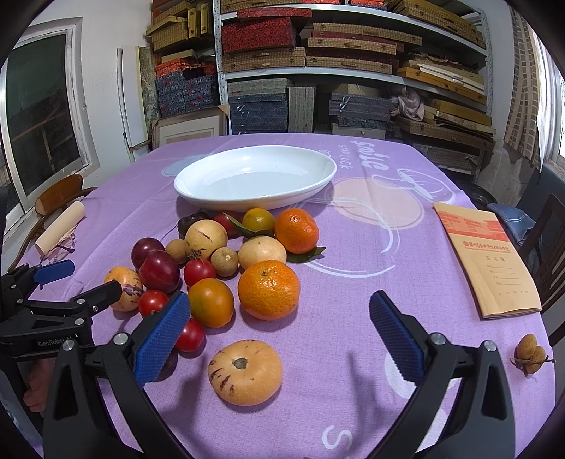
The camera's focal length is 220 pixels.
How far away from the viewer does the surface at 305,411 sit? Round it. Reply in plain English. Looks like 4 inches.
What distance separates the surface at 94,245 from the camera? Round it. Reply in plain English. Maybe 10 inches.
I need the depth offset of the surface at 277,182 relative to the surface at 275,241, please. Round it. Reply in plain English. Roughly 6 inches farther from the camera.
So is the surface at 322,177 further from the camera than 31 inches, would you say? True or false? false
